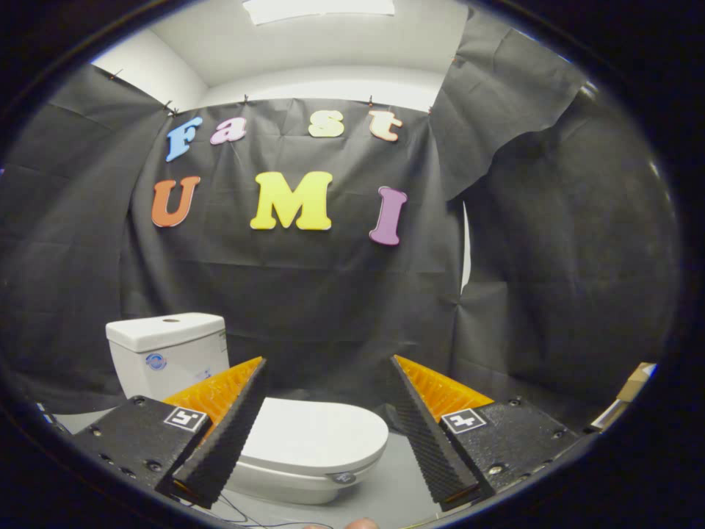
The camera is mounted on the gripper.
The spot at (x=291, y=185) to the white ceramic tank at (x=167, y=353), how far?
A) 572 mm
B) 1817 mm
C) 1019 mm
D) 3239 mm
-> C
How much more distant from the viewpoint is the spot at (x=166, y=256) than the white ceramic tank at (x=167, y=353)?
A) 1072 mm
B) 1795 mm
C) 3004 mm
D) 641 mm
-> D
Estimate how far from the lens the spot at (x=201, y=225) is.
A) 1614 mm
B) 1041 mm
-> B
Not the pixel distance, the real one: how far is the spot at (x=146, y=248) from the spot at (x=356, y=254)?
A) 572 mm
B) 823 mm
C) 1184 mm
D) 398 mm
-> C
depth of the spot at (x=291, y=185)
A) 639 mm
B) 1106 mm
-> B
From the camera, how far is the spot at (x=459, y=147)?
A) 946 mm
B) 437 mm
-> A
Estimate the distance between the camera and the spot at (x=146, y=248).
A) 940 mm
B) 1860 mm
-> A
